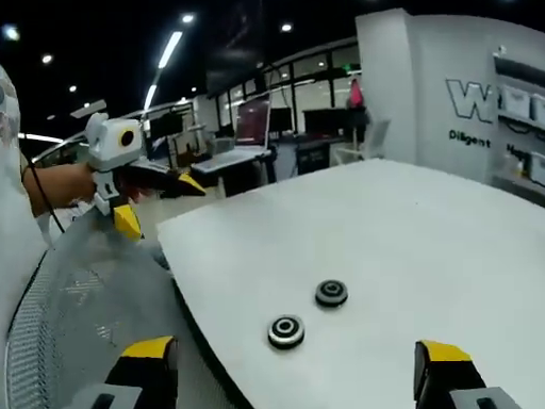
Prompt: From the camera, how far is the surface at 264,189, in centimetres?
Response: It's roughly 71.5cm from the lens.

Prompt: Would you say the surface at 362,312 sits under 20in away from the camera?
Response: yes

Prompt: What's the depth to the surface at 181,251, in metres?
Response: Roughly 0.423m from the viewpoint.

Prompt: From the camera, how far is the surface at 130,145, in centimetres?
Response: Around 25.9cm.

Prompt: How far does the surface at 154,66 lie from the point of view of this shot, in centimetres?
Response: Around 300.4cm.

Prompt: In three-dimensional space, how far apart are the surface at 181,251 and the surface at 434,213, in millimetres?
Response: 596mm

